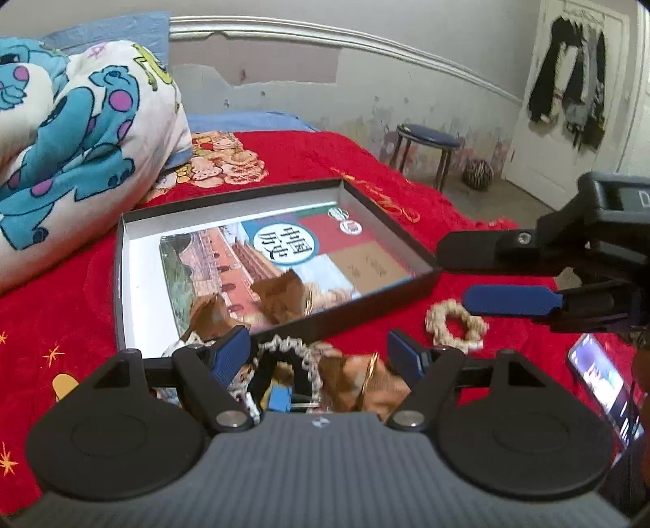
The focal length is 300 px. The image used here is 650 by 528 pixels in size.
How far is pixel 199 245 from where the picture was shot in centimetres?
33.4

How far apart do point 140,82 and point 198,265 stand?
0.277 m

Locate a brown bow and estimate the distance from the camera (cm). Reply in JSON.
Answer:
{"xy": [365, 377], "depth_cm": 19.6}

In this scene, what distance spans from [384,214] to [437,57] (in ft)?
5.158

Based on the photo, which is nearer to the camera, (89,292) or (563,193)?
(89,292)

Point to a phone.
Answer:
[605, 377]

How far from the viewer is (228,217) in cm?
38.1

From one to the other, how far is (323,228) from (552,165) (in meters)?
2.765

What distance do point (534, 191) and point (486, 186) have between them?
79.1 cm

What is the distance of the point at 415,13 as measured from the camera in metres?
1.119

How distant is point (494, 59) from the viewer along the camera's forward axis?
1577mm

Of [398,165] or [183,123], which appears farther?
[398,165]

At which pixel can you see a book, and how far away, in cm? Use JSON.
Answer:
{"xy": [284, 252], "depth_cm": 34.9}

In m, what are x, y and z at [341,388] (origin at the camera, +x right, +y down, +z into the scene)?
(0.015, 0.095, 0.207)

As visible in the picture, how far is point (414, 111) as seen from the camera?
1.519m

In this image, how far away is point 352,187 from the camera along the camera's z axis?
17.14 inches

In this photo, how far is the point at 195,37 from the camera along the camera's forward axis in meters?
0.792

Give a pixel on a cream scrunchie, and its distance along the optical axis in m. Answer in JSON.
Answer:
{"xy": [454, 325], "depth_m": 0.291}

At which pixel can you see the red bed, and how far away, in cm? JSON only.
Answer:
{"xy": [379, 177], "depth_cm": 58.8}

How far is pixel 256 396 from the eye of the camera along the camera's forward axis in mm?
203

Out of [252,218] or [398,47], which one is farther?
[398,47]

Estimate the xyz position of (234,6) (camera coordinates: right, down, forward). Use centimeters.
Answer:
(-31.7, -91.8, 78.0)

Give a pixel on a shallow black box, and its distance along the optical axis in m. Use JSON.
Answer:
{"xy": [121, 264], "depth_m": 0.265}
